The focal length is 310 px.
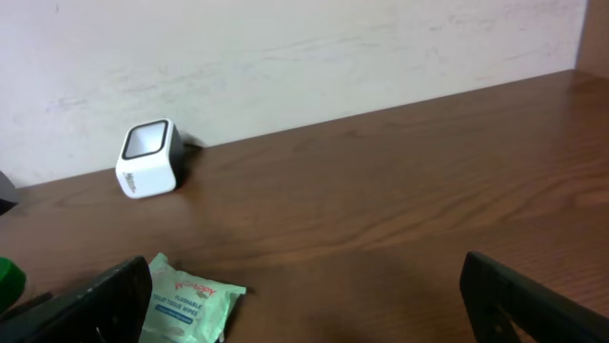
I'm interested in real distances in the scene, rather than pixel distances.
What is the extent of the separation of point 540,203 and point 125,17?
638 mm

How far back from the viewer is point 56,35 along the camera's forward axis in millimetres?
506

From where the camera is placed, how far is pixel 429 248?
0.306 m

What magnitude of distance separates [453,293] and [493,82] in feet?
1.657

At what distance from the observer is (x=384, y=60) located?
0.566 meters

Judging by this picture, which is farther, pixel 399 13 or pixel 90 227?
pixel 399 13

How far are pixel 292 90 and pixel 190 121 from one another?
20.5cm

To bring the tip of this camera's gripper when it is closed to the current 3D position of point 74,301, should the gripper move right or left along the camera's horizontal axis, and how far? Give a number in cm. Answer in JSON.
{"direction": "left", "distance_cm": 5.0}

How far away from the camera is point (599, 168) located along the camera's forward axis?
1.162 ft

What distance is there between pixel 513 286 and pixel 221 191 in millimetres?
434

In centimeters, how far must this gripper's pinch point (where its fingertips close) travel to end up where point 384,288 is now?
21.0

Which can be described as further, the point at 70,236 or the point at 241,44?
the point at 241,44

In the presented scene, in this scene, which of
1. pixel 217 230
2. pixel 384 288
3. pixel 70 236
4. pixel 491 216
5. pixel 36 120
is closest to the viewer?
pixel 384 288

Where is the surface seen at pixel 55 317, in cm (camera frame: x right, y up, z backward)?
(-5.1, -3.1, -6.3)

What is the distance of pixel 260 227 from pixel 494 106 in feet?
1.487

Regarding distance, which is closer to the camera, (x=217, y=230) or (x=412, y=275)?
(x=412, y=275)

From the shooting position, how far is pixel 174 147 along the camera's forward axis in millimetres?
517

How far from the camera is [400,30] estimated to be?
0.542 metres

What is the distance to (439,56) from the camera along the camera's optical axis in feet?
1.870

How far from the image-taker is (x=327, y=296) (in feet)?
0.924

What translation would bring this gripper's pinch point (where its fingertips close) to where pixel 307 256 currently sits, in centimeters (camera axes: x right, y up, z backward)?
(0.7, -5.7, -23.2)

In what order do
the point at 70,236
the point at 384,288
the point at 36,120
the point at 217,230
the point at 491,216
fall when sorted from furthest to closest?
the point at 36,120 > the point at 70,236 > the point at 217,230 > the point at 491,216 > the point at 384,288

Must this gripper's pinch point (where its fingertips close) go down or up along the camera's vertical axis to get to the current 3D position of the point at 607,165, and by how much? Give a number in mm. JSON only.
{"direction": "up", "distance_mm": 41}

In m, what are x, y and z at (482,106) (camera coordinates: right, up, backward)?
(0.320, 0.113, -0.542)

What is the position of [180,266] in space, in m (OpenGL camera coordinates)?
(-0.139, -0.110, -0.351)

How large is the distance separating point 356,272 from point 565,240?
0.639ft

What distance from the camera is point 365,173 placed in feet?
1.431
